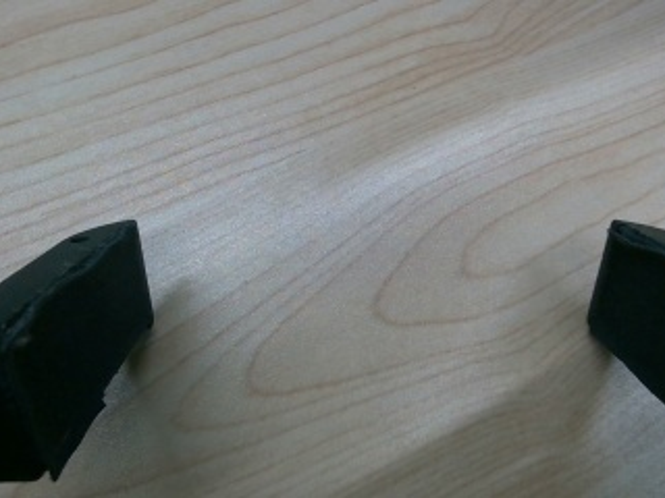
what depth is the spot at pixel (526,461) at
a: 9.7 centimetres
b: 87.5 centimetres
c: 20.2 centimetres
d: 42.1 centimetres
a
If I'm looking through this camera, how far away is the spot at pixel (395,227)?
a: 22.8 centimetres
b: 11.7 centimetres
b
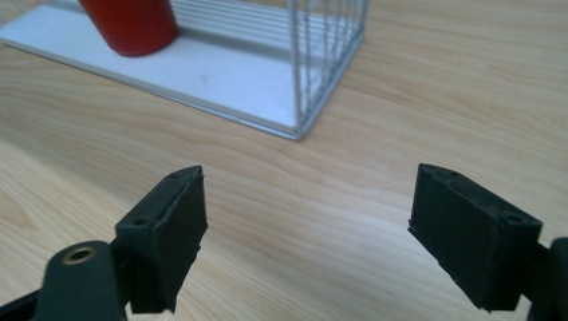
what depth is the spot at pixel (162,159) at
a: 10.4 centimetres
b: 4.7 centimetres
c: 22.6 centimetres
c
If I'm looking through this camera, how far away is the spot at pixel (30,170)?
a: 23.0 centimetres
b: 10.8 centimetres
a
